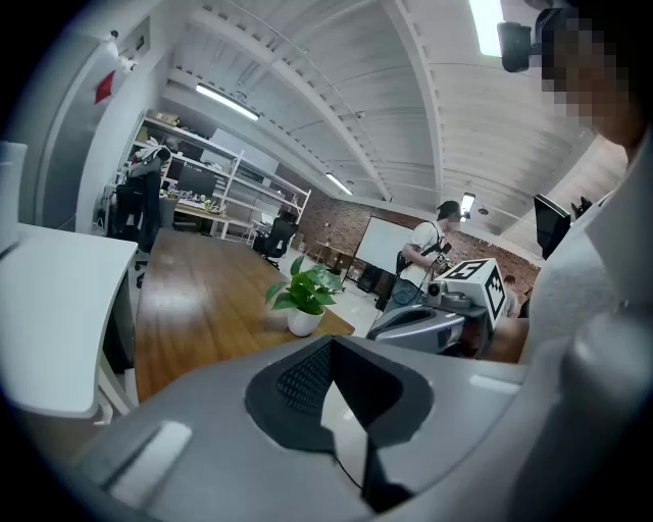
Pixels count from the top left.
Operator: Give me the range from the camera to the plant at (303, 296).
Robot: ~382 millimeters
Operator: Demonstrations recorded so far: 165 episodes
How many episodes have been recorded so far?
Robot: 165 episodes
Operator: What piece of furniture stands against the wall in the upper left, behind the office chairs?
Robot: A white shelving unit
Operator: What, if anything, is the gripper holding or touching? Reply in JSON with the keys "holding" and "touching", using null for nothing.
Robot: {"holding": null, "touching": null}
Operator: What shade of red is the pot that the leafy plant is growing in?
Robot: The plant's pot is white, not red.
